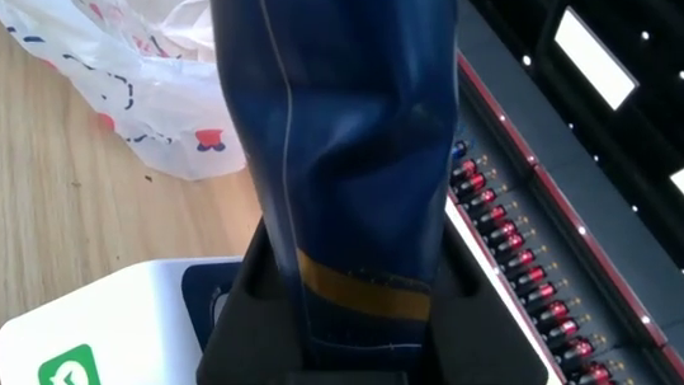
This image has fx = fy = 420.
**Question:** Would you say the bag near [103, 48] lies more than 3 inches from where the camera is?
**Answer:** Yes

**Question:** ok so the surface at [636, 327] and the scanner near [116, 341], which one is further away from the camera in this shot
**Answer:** The surface at [636, 327] is further.

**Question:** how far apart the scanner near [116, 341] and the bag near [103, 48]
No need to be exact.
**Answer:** 5 inches

